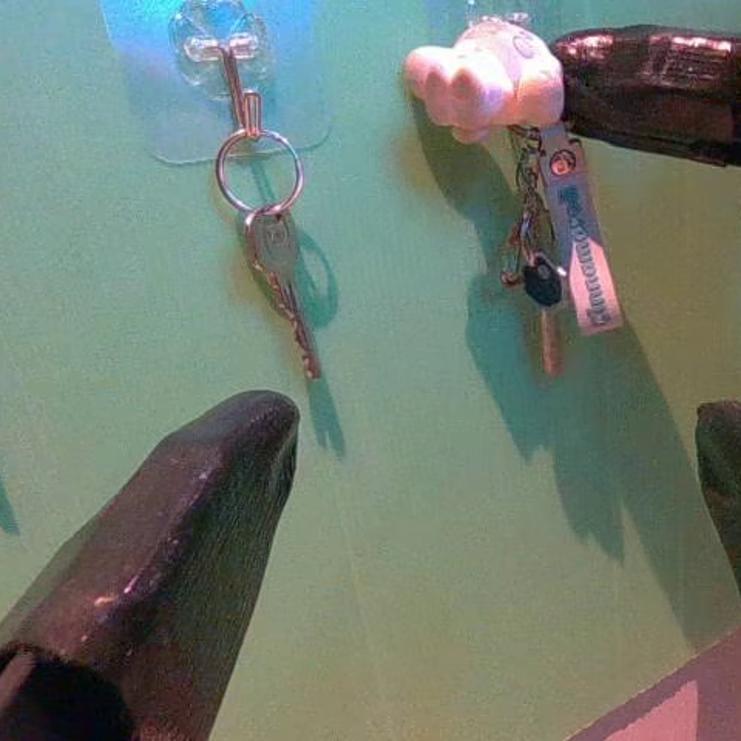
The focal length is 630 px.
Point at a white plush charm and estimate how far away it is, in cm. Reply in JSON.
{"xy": [499, 77], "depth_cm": 16.7}
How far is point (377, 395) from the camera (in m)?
0.22
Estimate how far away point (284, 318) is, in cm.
19.3
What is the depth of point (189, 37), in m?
0.16
